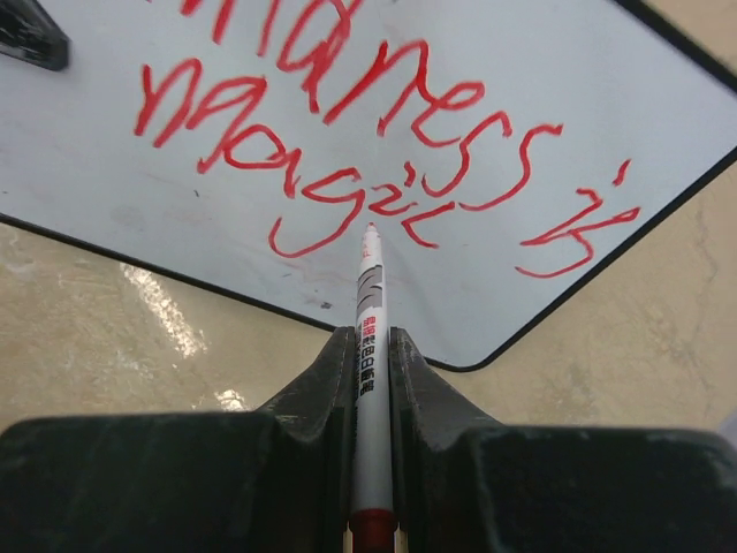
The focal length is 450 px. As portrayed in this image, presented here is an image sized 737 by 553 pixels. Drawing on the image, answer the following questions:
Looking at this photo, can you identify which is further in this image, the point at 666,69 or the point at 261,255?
the point at 261,255

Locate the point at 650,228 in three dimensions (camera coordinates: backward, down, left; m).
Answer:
(-0.220, -0.027, -0.134)

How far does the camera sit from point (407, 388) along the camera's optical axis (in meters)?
0.094

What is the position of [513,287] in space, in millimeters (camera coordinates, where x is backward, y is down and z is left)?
(-248, 2, -74)

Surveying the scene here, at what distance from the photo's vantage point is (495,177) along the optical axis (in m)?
0.201

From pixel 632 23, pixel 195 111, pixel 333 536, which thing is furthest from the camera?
pixel 195 111

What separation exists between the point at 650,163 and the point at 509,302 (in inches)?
3.87

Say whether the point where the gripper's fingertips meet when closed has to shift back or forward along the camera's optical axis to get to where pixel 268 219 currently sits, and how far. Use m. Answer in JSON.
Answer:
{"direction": "forward", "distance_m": 0.067}

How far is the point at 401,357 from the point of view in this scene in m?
0.113

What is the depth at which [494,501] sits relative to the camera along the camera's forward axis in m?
0.032

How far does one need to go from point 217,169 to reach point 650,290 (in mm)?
315

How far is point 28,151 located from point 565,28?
0.220m

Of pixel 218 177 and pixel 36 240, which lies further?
pixel 36 240

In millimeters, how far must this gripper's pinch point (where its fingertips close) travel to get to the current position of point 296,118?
96

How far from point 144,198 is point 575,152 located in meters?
0.194

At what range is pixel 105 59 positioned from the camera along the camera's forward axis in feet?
0.542

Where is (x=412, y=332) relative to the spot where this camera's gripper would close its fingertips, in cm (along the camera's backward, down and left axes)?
(-12.7, 1.2, -2.3)

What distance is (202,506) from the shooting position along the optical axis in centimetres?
3.0

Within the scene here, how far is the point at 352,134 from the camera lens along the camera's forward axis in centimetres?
18.7

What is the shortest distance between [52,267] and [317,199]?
16.3 cm

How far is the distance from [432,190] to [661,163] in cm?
10.0

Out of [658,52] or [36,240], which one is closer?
[658,52]

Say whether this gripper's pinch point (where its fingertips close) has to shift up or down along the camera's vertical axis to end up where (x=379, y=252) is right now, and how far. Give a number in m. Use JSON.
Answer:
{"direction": "up", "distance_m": 0.030}

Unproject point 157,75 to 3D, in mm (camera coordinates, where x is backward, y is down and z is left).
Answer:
(-169, -79, 83)

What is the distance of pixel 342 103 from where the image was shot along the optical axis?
0.178 metres

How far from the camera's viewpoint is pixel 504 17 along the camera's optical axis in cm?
15.6

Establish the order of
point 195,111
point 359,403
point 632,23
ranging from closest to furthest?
point 359,403 < point 632,23 < point 195,111
